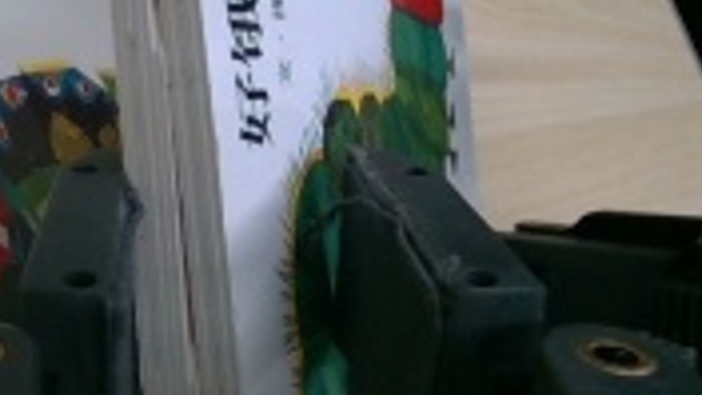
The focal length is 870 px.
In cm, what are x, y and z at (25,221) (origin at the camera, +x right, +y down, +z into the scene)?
(-6.2, 0.5, 15.7)

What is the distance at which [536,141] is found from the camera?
340mm

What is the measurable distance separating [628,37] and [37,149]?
0.351 metres

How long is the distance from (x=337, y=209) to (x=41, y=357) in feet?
0.162

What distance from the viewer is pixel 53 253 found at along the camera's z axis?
7.6cm

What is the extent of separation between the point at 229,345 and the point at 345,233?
0.025 metres

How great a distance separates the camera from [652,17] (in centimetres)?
48.8

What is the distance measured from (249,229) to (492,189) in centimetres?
22.0

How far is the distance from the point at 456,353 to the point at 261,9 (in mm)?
47

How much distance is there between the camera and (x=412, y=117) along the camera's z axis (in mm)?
175

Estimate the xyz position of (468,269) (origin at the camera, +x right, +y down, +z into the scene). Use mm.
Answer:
(10, 6, 81)

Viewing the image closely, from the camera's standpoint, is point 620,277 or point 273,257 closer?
point 273,257

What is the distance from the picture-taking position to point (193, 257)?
0.287 ft

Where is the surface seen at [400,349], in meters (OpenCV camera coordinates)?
(0.004, 0.014, 0.086)

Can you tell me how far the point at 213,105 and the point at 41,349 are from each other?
31 mm

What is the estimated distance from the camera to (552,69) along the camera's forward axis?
1.224ft

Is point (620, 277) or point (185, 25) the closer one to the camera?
point (185, 25)

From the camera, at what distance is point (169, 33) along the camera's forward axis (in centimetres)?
8.9

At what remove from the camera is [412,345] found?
3.26 inches

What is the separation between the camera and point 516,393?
80 millimetres
